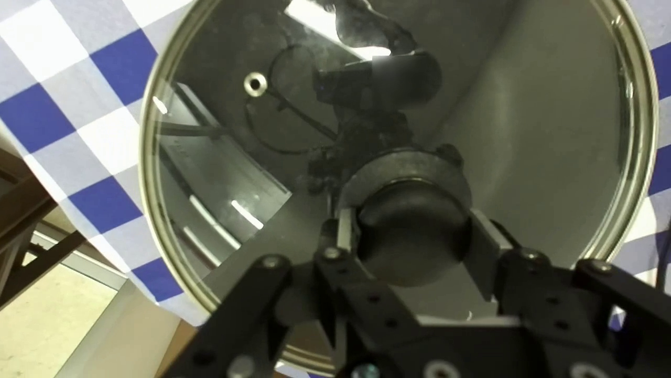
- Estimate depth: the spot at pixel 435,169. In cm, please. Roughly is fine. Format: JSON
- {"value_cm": 16}
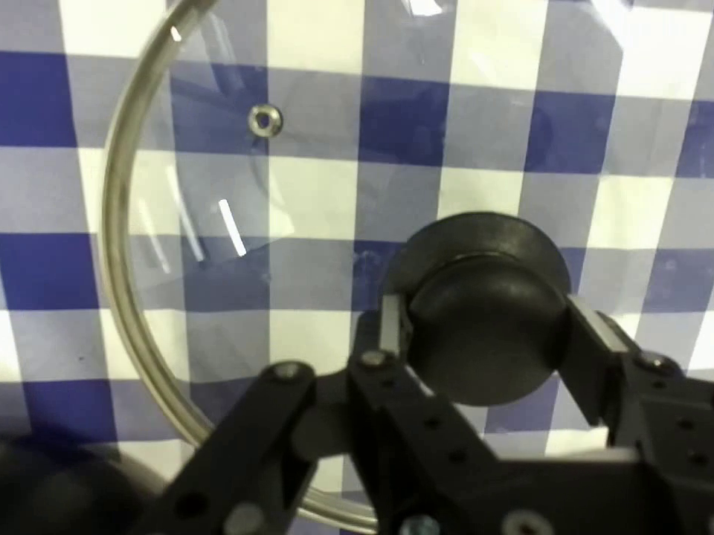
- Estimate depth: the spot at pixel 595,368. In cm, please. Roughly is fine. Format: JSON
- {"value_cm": 14}
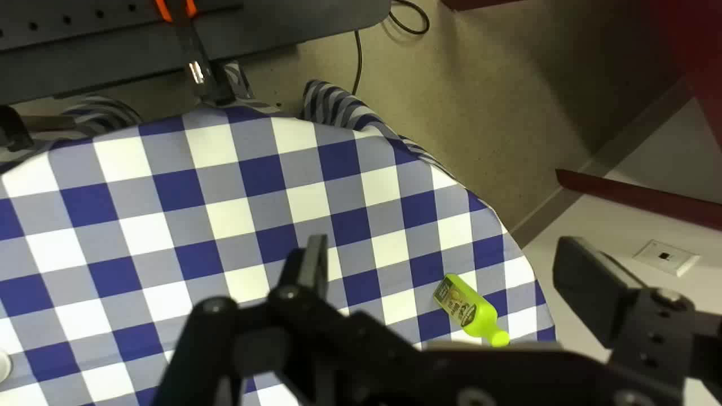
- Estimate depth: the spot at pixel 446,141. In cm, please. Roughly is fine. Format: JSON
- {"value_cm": 127}
